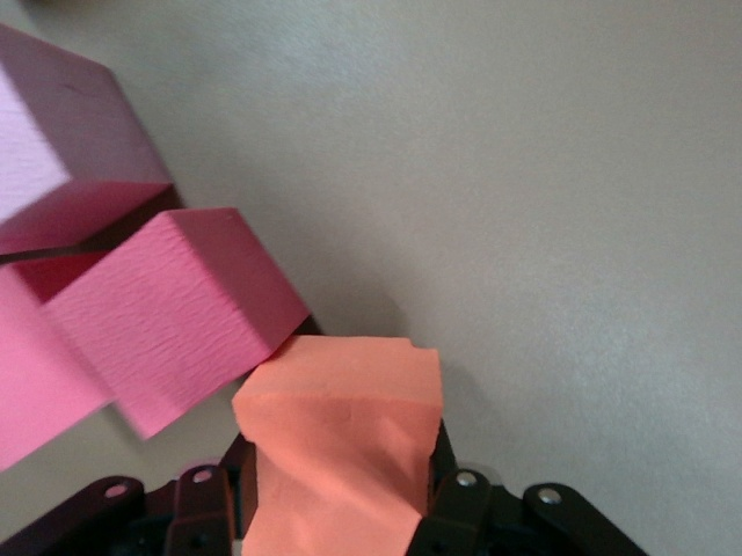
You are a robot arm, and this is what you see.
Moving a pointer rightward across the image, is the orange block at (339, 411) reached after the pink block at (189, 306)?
yes
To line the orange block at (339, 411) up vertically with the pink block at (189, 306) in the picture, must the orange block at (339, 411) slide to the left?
yes
